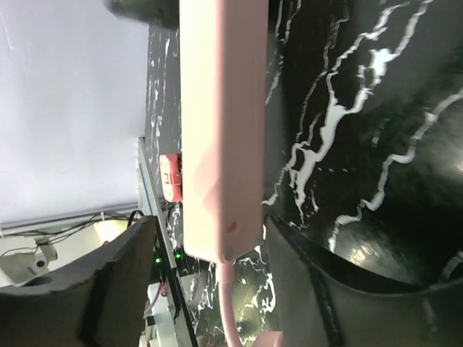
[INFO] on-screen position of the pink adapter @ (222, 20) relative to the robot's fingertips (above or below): above
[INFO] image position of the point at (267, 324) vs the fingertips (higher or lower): lower
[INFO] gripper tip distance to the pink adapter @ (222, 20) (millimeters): 89
